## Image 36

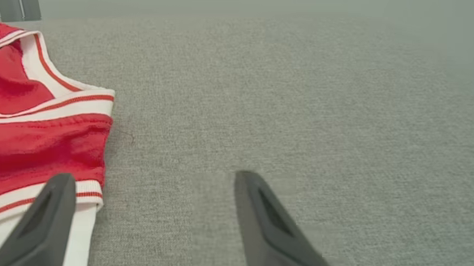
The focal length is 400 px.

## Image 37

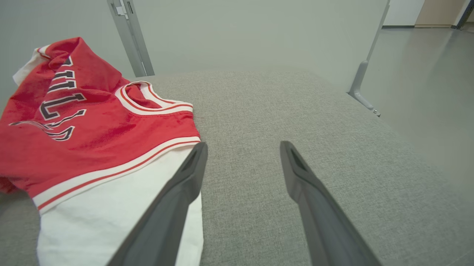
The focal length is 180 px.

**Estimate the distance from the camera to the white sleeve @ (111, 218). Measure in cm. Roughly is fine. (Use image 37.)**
I'd say 16 cm.

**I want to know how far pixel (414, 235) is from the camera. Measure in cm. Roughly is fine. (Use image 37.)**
The camera is 15 cm from pixel (414, 235).

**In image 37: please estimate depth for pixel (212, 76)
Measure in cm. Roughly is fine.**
40 cm from the camera.

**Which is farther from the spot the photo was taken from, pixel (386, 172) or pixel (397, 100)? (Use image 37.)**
Farther: pixel (397, 100)

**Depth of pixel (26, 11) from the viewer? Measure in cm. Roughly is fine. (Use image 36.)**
Its depth is about 65 cm.

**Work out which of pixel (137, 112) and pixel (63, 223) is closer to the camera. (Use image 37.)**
Pixel (63, 223), it seems.

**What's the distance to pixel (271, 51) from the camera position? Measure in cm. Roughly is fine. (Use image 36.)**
The depth is 37 cm.

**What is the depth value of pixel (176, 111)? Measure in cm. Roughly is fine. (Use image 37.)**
26 cm.

